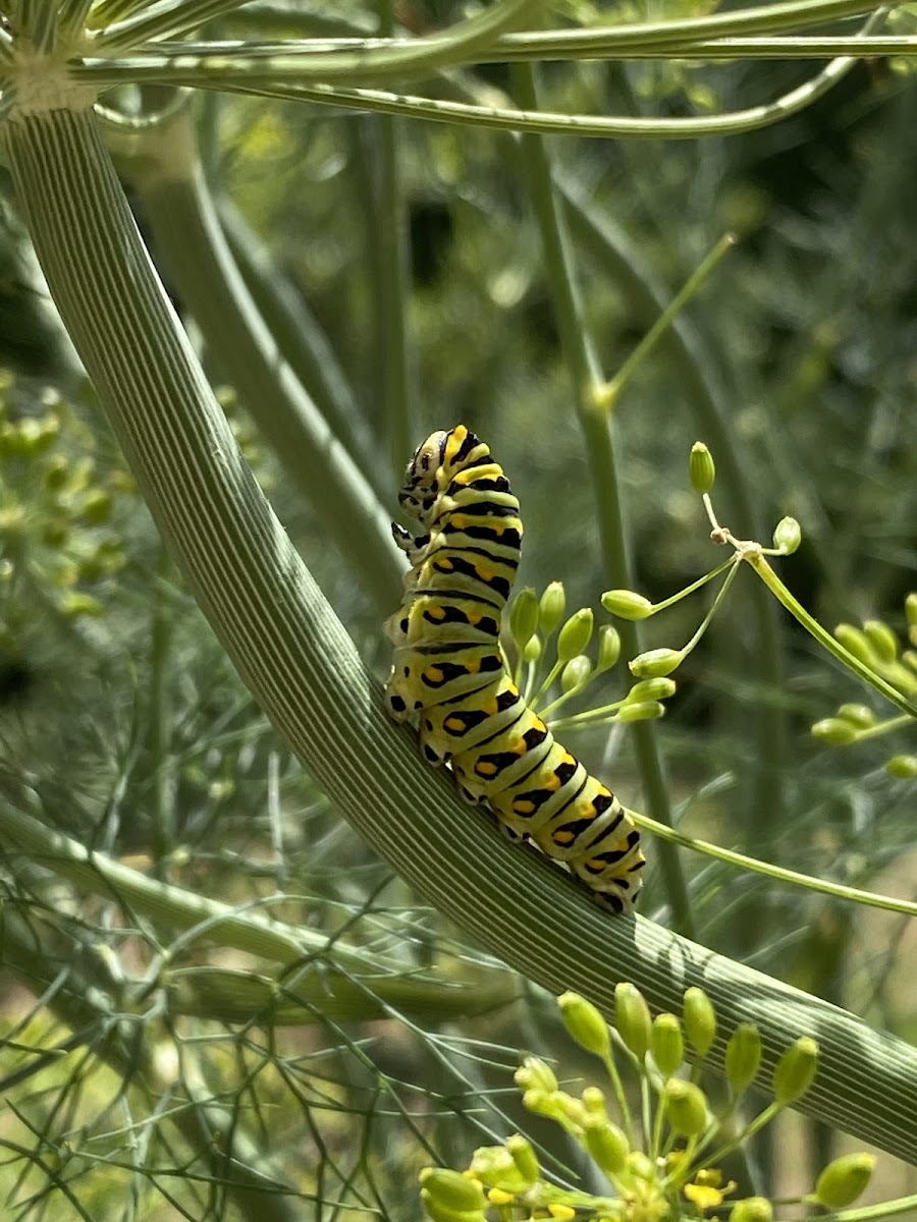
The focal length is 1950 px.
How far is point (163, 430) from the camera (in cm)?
14.5
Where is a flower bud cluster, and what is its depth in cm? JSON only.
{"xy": [574, 656], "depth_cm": 16.9}
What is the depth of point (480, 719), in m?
0.160
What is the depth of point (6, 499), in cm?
23.2
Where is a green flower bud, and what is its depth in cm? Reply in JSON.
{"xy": [632, 1018], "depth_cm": 13.8}
